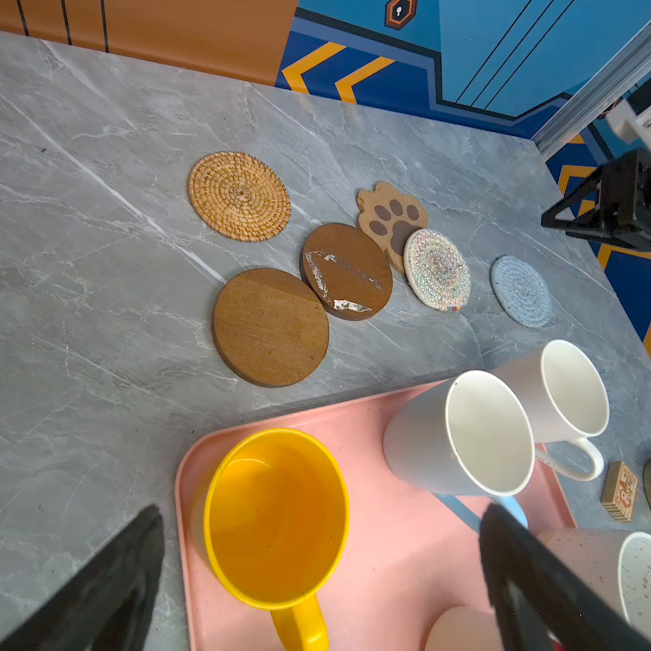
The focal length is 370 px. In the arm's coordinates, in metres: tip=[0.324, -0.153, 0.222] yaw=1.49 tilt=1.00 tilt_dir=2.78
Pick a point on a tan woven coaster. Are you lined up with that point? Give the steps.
Tan woven coaster: at (237, 193)
Spot straight below the gripper: (205, 524)
Error right in the picture ≈ -0.008 m (measured parallel to the ground, though from here the point appears right of the landing spot)
Error up in the picture ≈ 0.289 m
Picture right, in the arm's axes = (cos(yaw), sin(yaw)) = (cos(1.49), sin(1.49)) = (0.081, 0.997)
Picture up, in the arm's axes = (-sin(yaw), cos(yaw)) = (-0.997, 0.081)
Move = error right * picture right + error up * picture up = -0.008 * (0.081, 0.997) + 0.289 * (-0.997, 0.081) = (-0.289, 0.015) m
Target = tip + move = (0.324, -0.153) + (-0.289, 0.015) = (0.035, -0.138) m
Distance to move = sqrt((-0.289)^2 + 0.015^2) = 0.289 m
Lined up (within 0.02 m)? 0.289 >= 0.02, so no
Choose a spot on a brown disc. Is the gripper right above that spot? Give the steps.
Brown disc: at (269, 324)
Spot straight below the gripper: (205, 524)
Error right in the picture ≈ 0.034 m
Error up in the picture ≈ 0.152 m
Picture right, in the arm's axes = (cos(yaw), sin(yaw)) = (cos(1.49), sin(1.49)) = (0.081, 0.997)
Picture up, in the arm's axes = (-sin(yaw), cos(yaw)) = (-0.997, 0.081)
Move = error right * picture right + error up * picture up = 0.034 * (0.081, 0.997) + 0.152 * (-0.997, 0.081) = (-0.149, 0.046) m
Target = tip + move = (0.324, -0.153) + (-0.149, 0.046) = (0.175, -0.107) m
Distance to move = sqrt((-0.149)^2 + 0.046^2) = 0.156 m
Lined up (within 0.02 m)? 0.156 >= 0.02, so no
